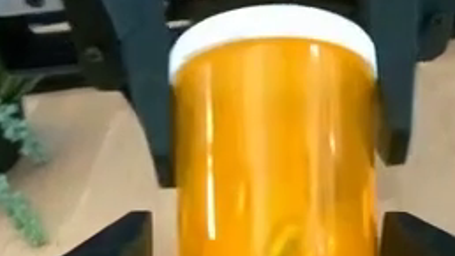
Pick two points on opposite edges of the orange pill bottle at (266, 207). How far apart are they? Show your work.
True size ~ 3.8 cm
Edge pixels: (179, 209), (376, 206)
Size in the image = sqrt((376 - 179)**2 + (209 - 206)**2) = 197 px
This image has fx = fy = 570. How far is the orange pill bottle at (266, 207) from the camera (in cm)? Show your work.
Distance from the camera = focal length * true size / size in the image = 570 * 3.8 / 197 = 11.0 cm
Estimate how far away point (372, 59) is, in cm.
12.1
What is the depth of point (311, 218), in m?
0.102
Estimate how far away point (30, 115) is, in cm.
59.0
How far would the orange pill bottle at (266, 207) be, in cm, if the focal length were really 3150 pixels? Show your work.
Distance from the camera = focal length * true size / size in the image = 3150 * 3.8 / 197 = 60.8 cm
